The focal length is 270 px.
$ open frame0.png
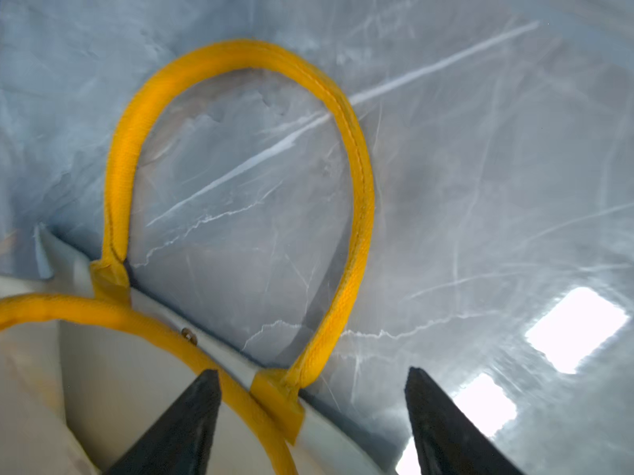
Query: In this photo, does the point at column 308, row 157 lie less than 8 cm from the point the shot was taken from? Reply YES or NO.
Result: NO
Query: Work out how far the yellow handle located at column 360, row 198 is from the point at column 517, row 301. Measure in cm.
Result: 8.4
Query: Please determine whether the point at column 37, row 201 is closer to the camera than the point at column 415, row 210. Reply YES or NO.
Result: NO
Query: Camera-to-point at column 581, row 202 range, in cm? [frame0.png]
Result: 10.9
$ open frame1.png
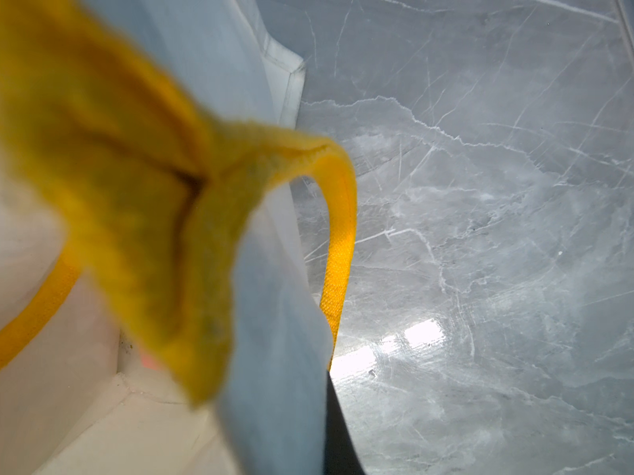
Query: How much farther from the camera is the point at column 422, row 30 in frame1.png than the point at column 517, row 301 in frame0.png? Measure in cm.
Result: 9.5
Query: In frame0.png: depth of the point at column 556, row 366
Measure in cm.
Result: 12.3
